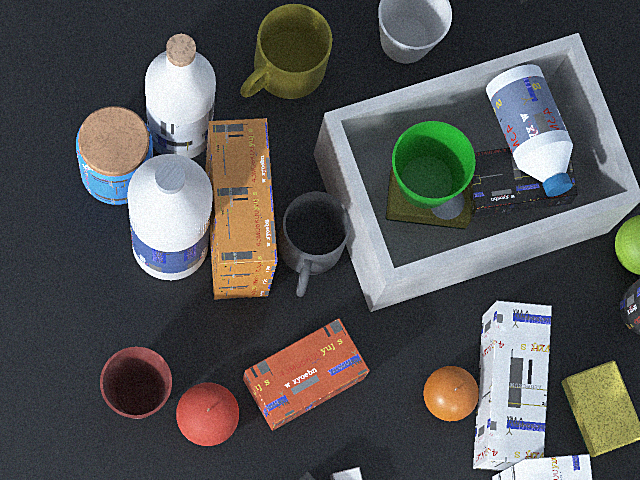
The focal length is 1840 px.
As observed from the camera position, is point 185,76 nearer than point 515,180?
Yes

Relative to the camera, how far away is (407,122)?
2.12 metres

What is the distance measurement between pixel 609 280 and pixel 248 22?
52.6 centimetres

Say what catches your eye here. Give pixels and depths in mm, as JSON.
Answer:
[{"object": "mug", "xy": [313, 235], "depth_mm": 2147}, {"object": "box", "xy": [241, 208], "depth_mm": 1944}]

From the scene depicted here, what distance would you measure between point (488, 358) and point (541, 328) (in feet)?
0.23

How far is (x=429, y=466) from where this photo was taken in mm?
2103

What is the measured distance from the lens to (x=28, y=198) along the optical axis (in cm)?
213.4

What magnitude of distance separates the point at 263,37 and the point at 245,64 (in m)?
0.04

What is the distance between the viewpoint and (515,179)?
2.06 m

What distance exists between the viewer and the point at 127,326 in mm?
2111

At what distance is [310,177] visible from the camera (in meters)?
2.17

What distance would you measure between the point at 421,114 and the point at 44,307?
1.590 feet

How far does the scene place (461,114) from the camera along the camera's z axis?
2179mm

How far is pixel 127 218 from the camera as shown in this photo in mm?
2138

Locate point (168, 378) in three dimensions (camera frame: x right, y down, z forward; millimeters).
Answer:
(-165, 151, 2005)

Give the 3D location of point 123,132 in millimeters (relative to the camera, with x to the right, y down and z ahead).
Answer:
(-215, -118, 2021)
